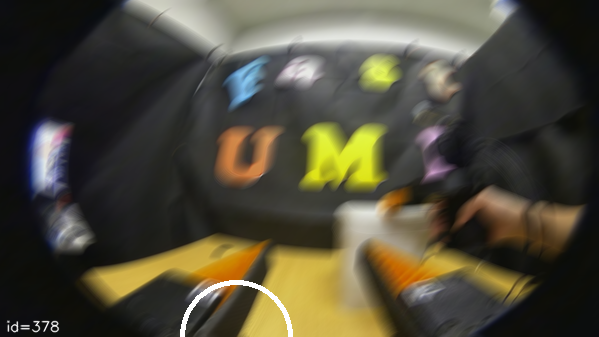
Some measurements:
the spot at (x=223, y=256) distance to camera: 22 inches
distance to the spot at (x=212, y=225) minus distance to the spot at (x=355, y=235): 20 inches
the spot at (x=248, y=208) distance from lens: 31 inches
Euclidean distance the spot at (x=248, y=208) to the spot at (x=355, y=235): 23 inches
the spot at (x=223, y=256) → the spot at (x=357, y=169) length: 26 inches
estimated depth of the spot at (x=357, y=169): 29 inches
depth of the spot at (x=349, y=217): 12 inches
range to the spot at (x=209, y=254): 22 inches
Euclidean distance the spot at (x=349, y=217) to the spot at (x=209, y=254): 22 inches
